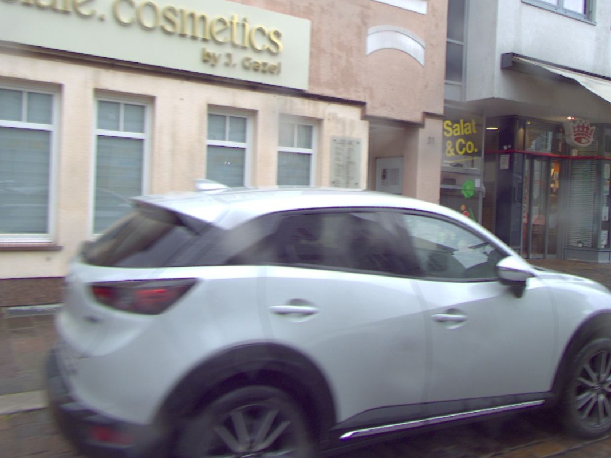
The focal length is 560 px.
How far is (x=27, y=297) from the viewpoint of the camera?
6.59 m

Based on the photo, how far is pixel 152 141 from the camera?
7256mm

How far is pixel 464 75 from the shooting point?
34.2 ft

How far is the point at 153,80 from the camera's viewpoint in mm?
7177

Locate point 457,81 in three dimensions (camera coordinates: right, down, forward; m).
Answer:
(2.79, -2.61, 10.32)

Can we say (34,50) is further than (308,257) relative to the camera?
Yes

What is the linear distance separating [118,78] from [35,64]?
0.95m

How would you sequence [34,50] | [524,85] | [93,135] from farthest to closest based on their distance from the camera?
[524,85], [93,135], [34,50]

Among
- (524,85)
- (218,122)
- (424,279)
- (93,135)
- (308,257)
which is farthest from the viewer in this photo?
(524,85)

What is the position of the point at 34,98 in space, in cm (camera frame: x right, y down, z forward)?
(-324, -151, 666)

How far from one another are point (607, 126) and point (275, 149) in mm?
8463

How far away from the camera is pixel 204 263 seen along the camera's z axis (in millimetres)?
2529

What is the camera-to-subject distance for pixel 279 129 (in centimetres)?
846

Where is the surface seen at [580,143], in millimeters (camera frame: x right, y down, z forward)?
(6218, -1872, 12769)

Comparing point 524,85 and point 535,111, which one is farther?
point 535,111

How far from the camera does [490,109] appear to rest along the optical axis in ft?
39.3

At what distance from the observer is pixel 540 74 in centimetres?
1059

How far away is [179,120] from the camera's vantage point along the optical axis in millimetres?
7404

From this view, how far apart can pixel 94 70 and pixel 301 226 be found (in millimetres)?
4958

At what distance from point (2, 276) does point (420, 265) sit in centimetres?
523

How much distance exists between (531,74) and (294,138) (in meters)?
4.97

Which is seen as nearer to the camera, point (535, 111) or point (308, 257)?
point (308, 257)

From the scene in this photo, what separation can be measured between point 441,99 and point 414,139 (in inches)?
37.7
